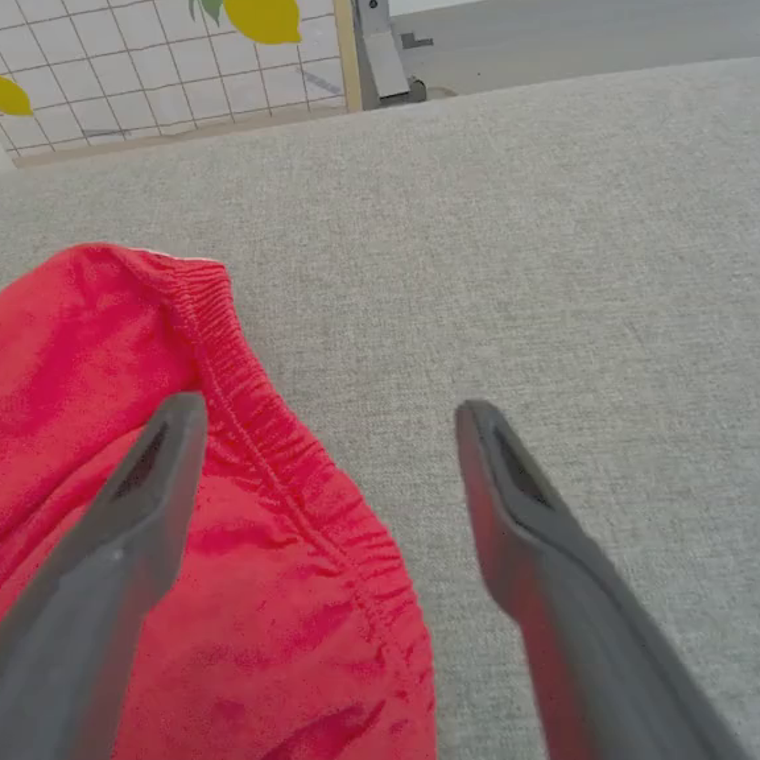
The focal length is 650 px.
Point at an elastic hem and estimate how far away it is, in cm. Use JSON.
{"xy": [316, 491], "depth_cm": 16.9}
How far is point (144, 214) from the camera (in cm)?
28.5
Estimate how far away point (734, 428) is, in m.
0.183
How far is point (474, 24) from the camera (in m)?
0.939
